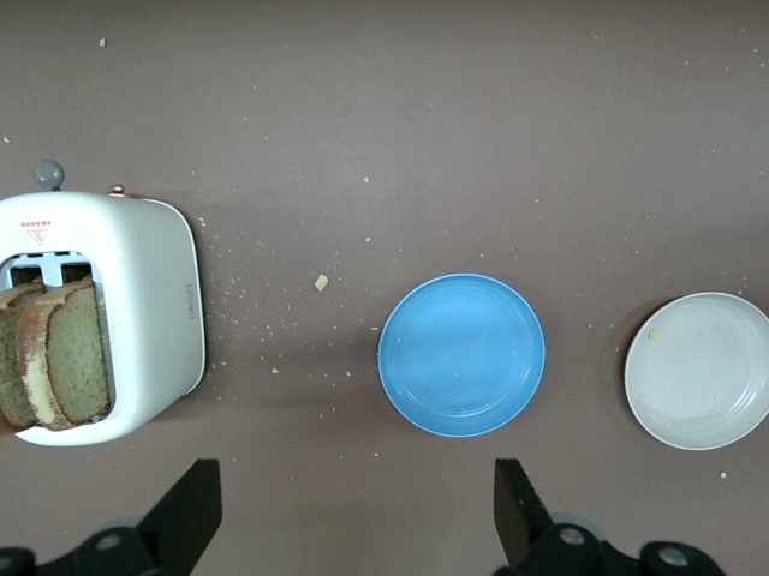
which is deeper the white toaster at (x=151, y=311) or the beige plate at (x=698, y=370)
Answer in a sentence.
Answer:
Out of the white toaster at (x=151, y=311) and the beige plate at (x=698, y=370), the one further from the camera is the beige plate.
Would you say the blue plate at (x=462, y=355) is wider than 0.1 m?
Answer:
Yes
Calculate the distance from the blue plate at (x=462, y=355) to the white toaster at (x=151, y=311). A rough figure will do. Answer in a sentence.
Answer:
The direct distance between the blue plate at (x=462, y=355) and the white toaster at (x=151, y=311) works out to 0.34 m.
What's the camera depth reading for the blue plate at (x=462, y=355)? A rough figure will do. Answer in a sentence.
Answer:
The scene depth at the blue plate at (x=462, y=355) is 0.57 m.
